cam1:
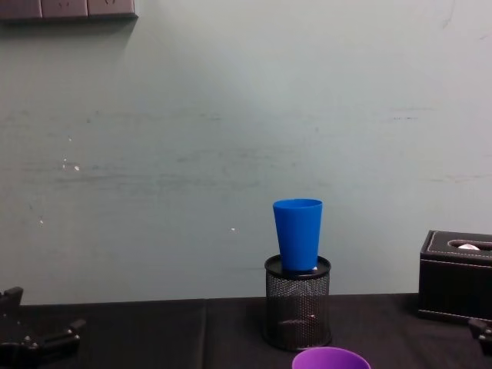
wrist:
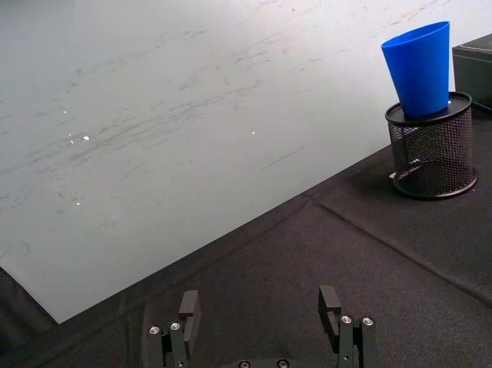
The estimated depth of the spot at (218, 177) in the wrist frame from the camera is twenty-seven inches.
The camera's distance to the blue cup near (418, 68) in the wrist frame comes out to twelve inches.
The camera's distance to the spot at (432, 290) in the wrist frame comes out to ten inches.
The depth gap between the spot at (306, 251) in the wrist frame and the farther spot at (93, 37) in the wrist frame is eight inches.
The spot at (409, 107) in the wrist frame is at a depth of thirteen inches.
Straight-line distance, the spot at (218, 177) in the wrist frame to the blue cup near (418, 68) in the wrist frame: nineteen inches.
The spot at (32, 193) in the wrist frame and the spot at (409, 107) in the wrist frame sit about twenty-six inches from each other.
